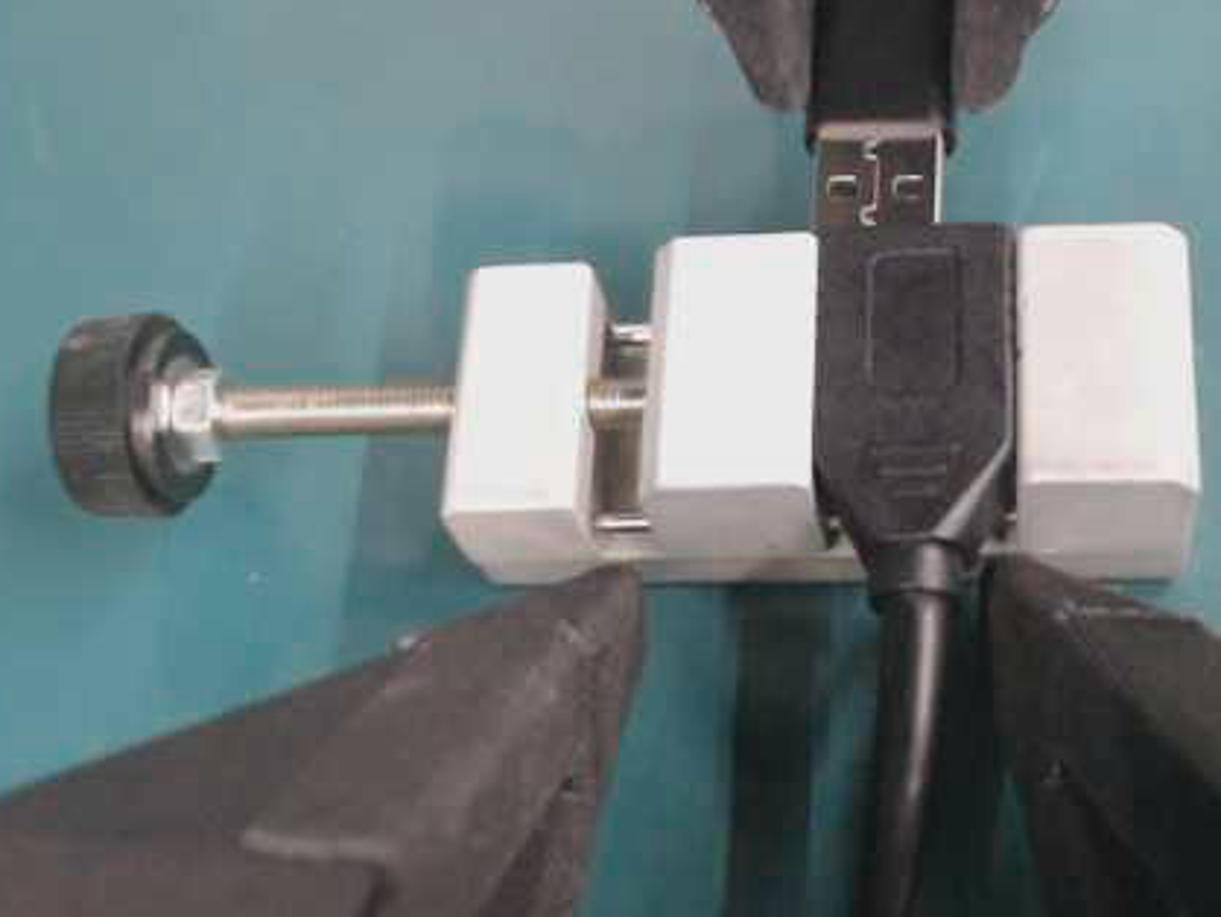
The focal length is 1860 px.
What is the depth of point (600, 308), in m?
0.172
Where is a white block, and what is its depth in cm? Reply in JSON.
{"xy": [1105, 319], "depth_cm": 15.6}
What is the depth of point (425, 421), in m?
0.169
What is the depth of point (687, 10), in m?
0.205
